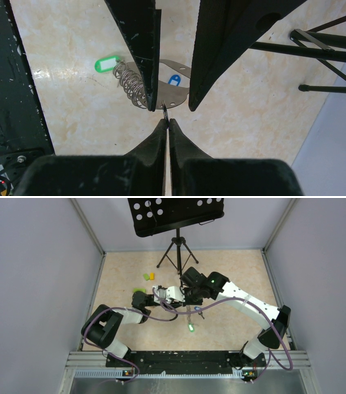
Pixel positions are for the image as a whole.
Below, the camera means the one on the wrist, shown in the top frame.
closest to cam between the green-tag key at pixel [107, 64] and the point at [152, 138]? Format: JSON
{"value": "point at [152, 138]"}

Need the farther of the point at [261, 151] and the point at [331, 16] from the camera. Format: JSON
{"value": "point at [261, 151]"}

What distance is there between the point at [69, 49] and the green-tag key at pixel [107, 64]? [centimeters] Roughly is fine. Format: JSON
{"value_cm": 6}

is the point at [69, 49] closer than 70 centimeters to the camera
Format: JSON
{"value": true}

The point at [258, 151] or the point at [40, 147], farther from camera? Format: JSON
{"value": "point at [258, 151]"}

How far does the point at [262, 132] lie from the point of view of this shot? [centimeters] Roughly is fine. Format: JSON
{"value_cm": 50}

